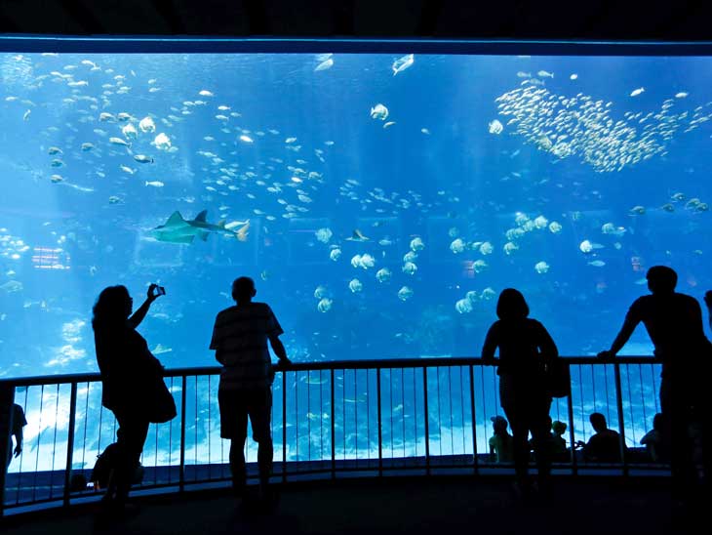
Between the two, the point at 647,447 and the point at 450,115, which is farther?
the point at 450,115

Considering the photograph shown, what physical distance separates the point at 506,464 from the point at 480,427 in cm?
3302

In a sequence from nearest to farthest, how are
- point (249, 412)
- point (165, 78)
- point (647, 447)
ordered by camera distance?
point (249, 412), point (647, 447), point (165, 78)

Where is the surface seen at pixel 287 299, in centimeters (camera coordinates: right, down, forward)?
(-890, 410, 5478)

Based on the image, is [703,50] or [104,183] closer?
[703,50]

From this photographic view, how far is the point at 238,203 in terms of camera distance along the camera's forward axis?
6191cm

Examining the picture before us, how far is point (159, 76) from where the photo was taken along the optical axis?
44156 mm

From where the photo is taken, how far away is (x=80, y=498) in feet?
11.2

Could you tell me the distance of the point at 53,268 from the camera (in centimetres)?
6303

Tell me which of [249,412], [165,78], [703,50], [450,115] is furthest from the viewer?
[450,115]

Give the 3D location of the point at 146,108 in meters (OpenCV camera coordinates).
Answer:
(-25.18, -19.08, 50.94)

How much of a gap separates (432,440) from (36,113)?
6071 centimetres

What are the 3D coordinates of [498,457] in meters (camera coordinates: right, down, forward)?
(1.66, 2.20, 4.91)

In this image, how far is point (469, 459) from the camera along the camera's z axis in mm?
6887

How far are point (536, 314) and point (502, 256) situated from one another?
11.3 m

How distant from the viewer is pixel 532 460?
16.6 feet

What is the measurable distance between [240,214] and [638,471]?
59.8 meters

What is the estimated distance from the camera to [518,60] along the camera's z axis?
149 ft

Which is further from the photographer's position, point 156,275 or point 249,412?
point 156,275

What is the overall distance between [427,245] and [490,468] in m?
47.9

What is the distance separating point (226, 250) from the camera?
197 ft

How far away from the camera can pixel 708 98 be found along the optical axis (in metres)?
49.2

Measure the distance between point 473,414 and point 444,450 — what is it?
2461cm
